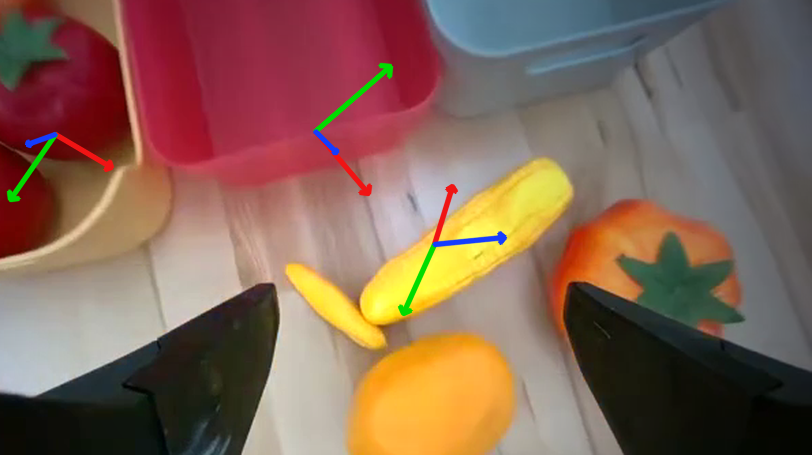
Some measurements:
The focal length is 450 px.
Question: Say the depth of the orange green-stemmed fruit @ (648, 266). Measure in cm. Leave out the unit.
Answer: 18.4

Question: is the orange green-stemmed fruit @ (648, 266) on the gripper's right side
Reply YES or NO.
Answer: YES

